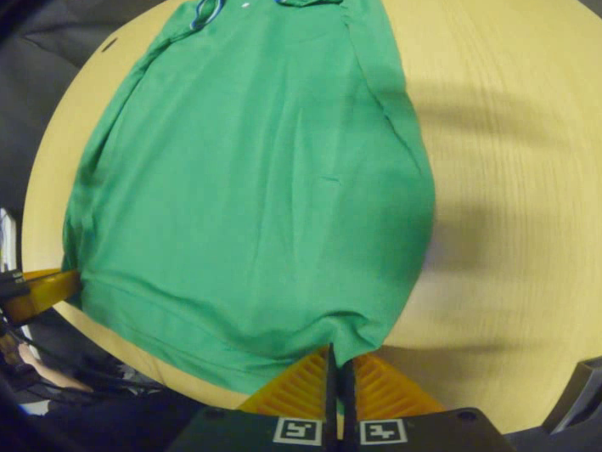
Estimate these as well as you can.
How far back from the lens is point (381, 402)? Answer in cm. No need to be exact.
8 cm

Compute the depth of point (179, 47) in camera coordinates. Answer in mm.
203 mm

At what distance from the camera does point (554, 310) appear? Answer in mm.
89 mm

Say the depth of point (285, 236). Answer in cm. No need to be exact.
14 cm

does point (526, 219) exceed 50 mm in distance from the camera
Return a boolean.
true

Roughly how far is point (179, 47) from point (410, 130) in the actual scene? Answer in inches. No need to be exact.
10 in

